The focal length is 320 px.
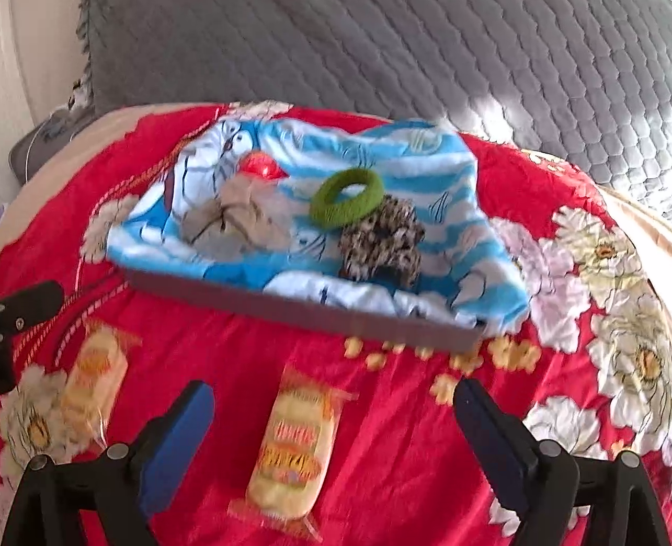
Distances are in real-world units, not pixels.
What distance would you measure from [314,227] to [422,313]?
131 mm

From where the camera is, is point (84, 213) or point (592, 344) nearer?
point (592, 344)

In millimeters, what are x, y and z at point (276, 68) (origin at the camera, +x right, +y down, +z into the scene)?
(-106, -369, 486)

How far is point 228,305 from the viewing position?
22.7 centimetres

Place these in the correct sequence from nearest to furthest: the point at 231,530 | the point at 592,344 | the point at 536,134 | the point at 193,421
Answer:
the point at 193,421 → the point at 231,530 → the point at 592,344 → the point at 536,134

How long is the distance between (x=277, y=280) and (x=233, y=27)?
525mm

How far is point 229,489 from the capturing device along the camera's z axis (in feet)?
0.489

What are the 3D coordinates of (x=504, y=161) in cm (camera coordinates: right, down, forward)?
(22.8, -15.5, 37.7)

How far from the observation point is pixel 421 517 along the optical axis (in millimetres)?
140

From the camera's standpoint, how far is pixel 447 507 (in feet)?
0.465

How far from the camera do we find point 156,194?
10.24 inches

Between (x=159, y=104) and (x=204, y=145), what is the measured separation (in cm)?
36.8

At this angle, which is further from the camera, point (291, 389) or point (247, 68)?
point (247, 68)

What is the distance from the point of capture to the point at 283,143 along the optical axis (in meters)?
0.346

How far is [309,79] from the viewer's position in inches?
19.50

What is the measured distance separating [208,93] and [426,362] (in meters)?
0.605

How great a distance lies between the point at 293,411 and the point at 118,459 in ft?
0.380

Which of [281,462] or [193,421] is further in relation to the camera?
[281,462]

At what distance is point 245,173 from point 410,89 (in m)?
0.368

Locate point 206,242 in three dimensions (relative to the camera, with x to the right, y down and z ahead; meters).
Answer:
(-0.104, -0.025, 0.244)

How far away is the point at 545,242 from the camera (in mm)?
284

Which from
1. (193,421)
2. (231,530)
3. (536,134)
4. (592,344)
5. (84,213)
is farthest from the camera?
(536,134)

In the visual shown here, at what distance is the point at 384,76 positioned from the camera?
469mm
